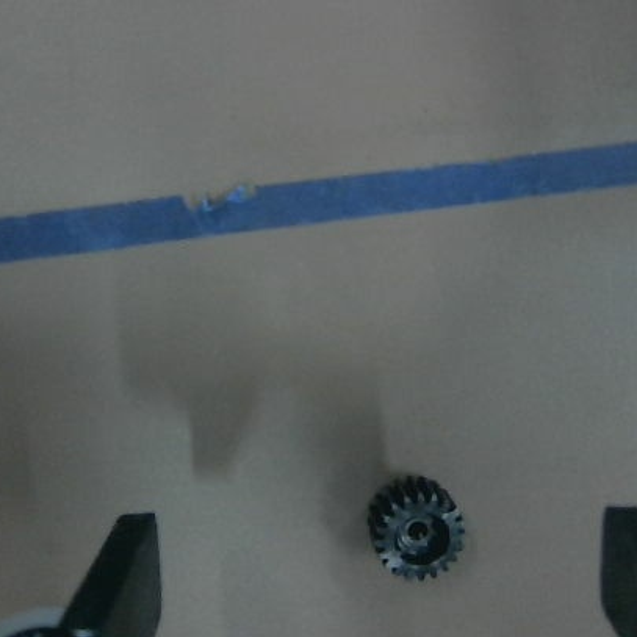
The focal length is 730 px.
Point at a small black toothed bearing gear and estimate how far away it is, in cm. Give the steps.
Pixel: (417, 525)
Endpoints: (393, 482), (438, 571)
Apparent size = √((438 − 393)² + (571 − 482)²) = 100 px
True size ≈ 2.3 cm
Distance from the camera = focal length × true size ÷ apparent size = 730 × 2.3 ÷ 100 = 16.8 cm
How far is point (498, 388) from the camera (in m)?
0.178
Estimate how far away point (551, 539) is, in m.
0.185
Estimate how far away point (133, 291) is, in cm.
16.5
